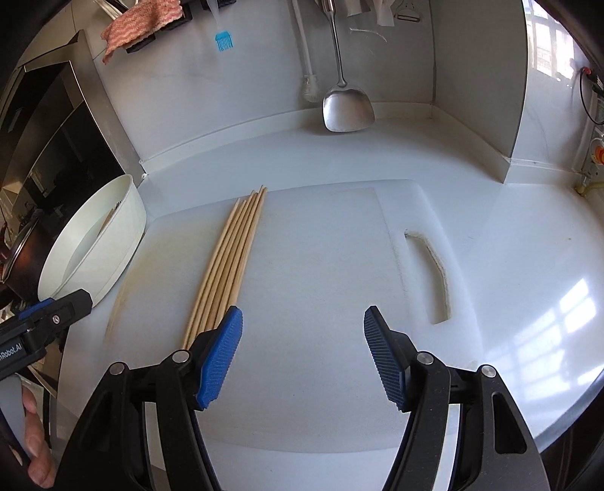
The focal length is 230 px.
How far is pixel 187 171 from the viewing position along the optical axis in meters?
0.427

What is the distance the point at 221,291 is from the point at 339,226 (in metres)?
0.132

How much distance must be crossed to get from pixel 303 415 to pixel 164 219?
32.9 centimetres

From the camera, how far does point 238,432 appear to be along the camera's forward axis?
13.1 centimetres

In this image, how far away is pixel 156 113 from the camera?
0.388 m

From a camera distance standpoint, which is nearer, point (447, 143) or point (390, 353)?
point (390, 353)

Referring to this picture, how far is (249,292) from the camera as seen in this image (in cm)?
20.3

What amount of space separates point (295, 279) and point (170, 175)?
43.8 cm

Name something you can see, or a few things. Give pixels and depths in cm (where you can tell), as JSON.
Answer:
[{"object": "white bowl", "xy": [113, 241], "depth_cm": 24.0}, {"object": "white cutting board", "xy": [321, 272], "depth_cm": 20.3}, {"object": "cloth", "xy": [141, 19]}, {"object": "white brush", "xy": [308, 88], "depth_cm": 37.7}, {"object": "steel spatula", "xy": [345, 110], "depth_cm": 35.2}, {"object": "blue silicone brush", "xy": [223, 41]}]

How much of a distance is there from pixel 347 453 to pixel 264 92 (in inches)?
22.25

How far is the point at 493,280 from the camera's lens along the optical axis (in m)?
0.169

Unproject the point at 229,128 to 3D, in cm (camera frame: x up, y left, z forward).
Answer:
(28.9, 16.5, 44.5)

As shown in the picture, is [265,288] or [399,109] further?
[399,109]

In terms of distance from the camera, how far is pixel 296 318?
0.593 feet

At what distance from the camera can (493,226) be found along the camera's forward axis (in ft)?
0.681

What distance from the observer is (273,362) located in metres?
0.161

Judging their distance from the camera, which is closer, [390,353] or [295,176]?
[390,353]

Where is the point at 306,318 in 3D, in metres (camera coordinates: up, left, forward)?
(-0.048, -0.003, 0.179)
